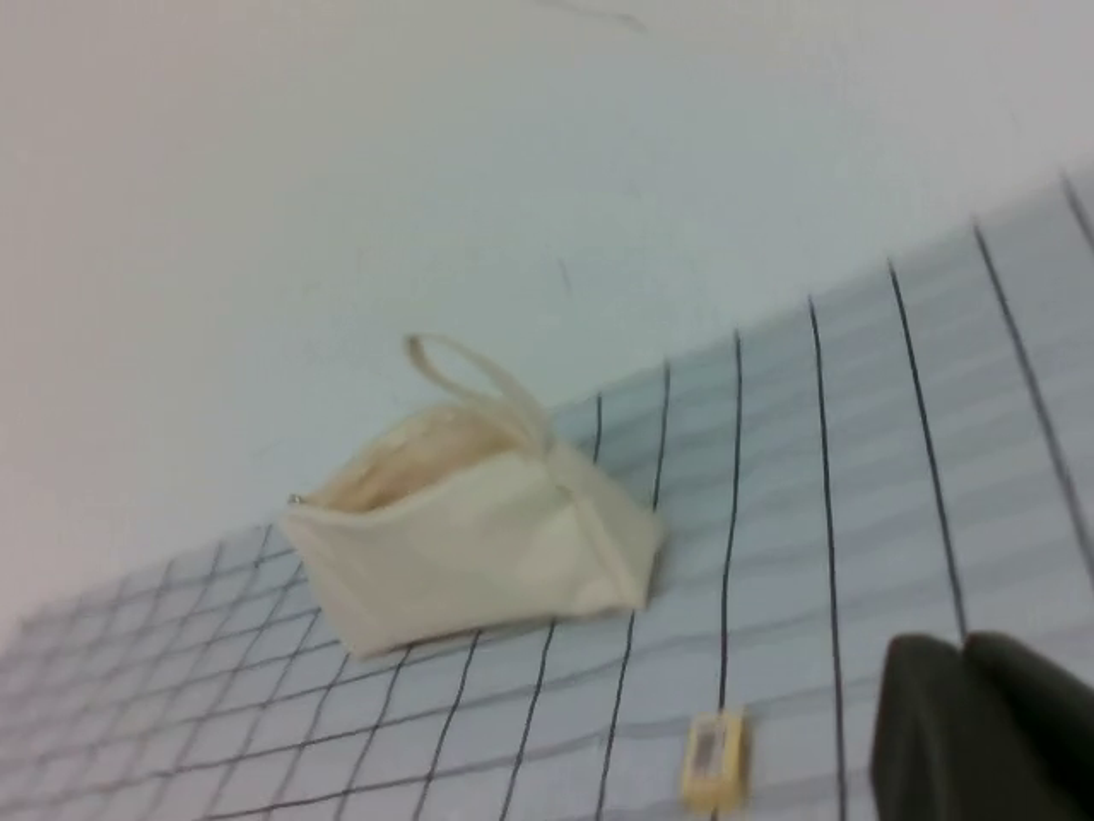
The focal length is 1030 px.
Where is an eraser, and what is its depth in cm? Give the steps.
Position in the image: (715, 761)
Edge pixels: (684, 762), (747, 762)
Size in the image = 747 - 684 = 63 px
Actual size ≈ 2.4 cm
Depth = focal length × actual size / size in the image = 1030 × 2.4 / 63 = 39.2 cm
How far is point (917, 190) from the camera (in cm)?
60.0
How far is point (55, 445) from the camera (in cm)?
87.6
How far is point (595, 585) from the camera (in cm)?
49.4
